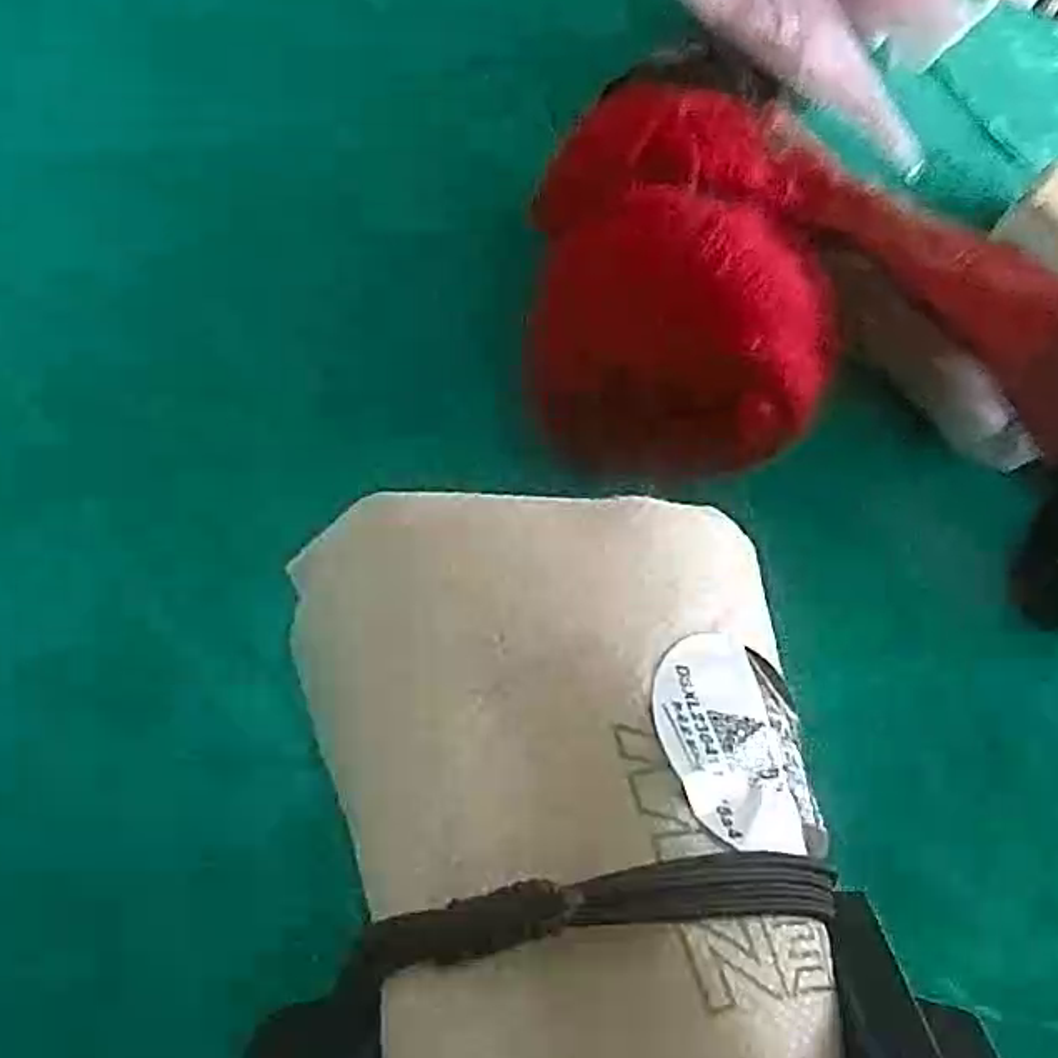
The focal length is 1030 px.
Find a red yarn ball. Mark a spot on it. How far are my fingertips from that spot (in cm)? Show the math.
Where the fingertips would meet: at (616, 925), depth ≈ 13.1 cm
Red yarn ball: at (680, 335), depth ≈ 18.8 cm
Ahead = object depth - fingertip depth = 18.8 - 13.1 = 5.7 cm
Right of the fingertips ≈ 1.2 cm
Down from the fingertips ≈ -9.6 cm
Total distance = sqrt(ahead^2 + right^2 + down^2) = sqrt(5.7^2 + 1.2^2 + (-9.6)^2) = 11.2 cm
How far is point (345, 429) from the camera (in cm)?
20.5
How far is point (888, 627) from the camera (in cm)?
22.7
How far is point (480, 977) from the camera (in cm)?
9.4
